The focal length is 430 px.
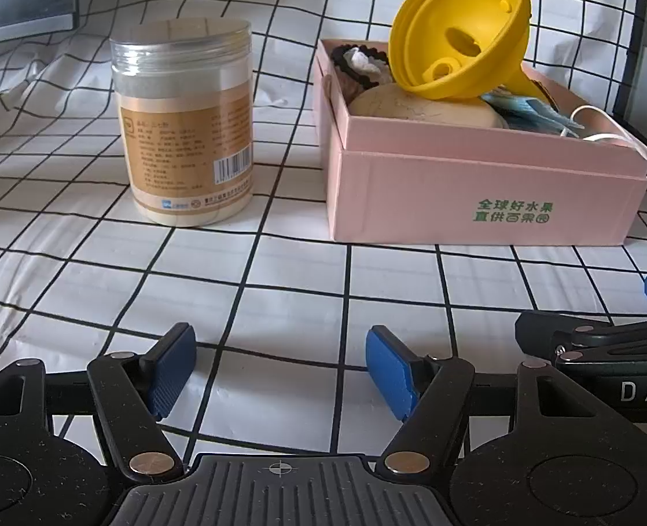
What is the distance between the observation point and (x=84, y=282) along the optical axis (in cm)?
18.4

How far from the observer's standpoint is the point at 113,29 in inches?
14.87

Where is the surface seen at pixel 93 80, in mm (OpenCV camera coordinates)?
(-227, -180, 359)

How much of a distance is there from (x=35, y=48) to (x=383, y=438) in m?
0.53

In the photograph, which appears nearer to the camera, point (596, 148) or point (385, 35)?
point (596, 148)

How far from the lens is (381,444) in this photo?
0.457ft

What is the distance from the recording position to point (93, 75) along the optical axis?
0.36m

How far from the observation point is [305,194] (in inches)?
10.12

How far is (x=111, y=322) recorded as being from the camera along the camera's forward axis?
0.551ft

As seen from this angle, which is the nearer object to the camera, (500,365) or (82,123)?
(500,365)

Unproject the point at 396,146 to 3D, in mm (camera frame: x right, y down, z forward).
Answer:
(34, -52, 190)

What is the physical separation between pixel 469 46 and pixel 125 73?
0.21 m

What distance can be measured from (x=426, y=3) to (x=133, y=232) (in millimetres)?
225

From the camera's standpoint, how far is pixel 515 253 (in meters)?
0.23

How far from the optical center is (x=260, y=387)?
15.3 centimetres

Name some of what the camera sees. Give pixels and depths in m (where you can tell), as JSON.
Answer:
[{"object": "white cloth", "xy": [289, 289], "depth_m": 0.194}, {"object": "clear jar", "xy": [184, 121]}]

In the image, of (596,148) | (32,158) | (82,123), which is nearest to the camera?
(596,148)

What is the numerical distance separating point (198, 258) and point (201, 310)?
0.04 m
